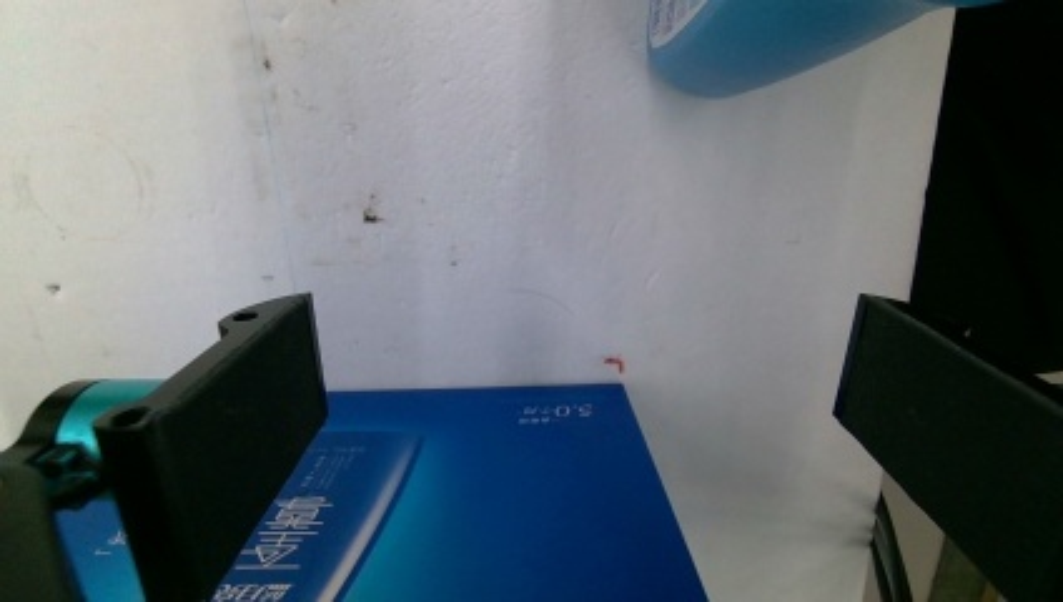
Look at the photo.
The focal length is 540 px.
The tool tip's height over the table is 14.3 cm.
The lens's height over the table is 24.9 cm.
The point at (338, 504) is 9.1 cm above the table.
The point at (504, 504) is 9.3 cm above the table.
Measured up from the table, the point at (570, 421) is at 3.8 cm.
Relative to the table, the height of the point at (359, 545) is 11.1 cm.
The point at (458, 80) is 0.0 cm above the table.
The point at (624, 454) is 6.4 cm above the table.
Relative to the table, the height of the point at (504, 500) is 9.1 cm.
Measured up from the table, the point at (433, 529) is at 10.5 cm.
